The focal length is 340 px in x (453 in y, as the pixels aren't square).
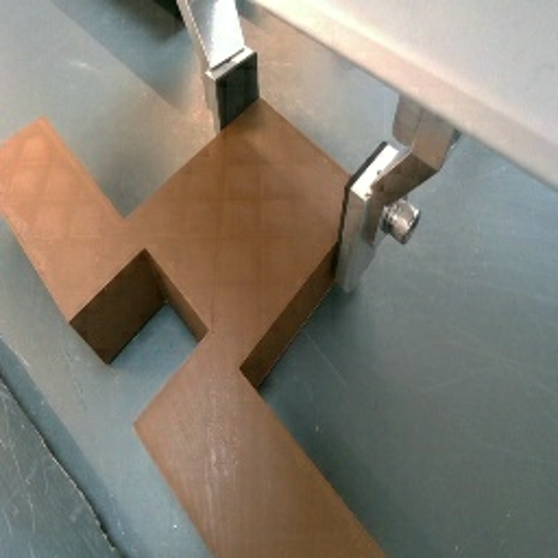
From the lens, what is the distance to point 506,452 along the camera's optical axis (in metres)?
0.125

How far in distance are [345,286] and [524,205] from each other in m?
0.102

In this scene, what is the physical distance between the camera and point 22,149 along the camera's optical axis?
0.470ft

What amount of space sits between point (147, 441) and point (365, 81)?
0.182 meters

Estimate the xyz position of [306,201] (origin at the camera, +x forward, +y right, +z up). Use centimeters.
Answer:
(13.6, 1.3, 2.3)

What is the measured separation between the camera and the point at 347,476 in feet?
0.397

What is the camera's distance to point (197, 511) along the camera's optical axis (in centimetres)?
9.1

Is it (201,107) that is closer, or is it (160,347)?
(160,347)

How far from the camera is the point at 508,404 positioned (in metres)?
0.131

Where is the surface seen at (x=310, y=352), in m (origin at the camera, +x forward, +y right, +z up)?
(0.138, 0.015, -0.022)

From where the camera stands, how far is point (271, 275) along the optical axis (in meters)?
0.123

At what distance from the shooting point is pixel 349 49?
7.5 cm

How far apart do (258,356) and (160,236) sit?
5.0 cm

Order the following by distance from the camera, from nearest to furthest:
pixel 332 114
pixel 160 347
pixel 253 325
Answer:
pixel 253 325 < pixel 160 347 < pixel 332 114

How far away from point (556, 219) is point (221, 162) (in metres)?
0.162

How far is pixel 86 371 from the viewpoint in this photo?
13.3 cm

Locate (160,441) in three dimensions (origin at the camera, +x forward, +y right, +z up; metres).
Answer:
(0.099, -0.033, -0.036)

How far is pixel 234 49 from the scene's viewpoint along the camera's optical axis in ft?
0.471

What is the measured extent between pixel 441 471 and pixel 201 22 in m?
0.158

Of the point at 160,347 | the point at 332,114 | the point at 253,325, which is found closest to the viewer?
the point at 253,325

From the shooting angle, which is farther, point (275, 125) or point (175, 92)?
point (175, 92)

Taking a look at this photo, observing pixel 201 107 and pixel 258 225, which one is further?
pixel 201 107

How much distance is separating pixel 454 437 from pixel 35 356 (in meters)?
0.165
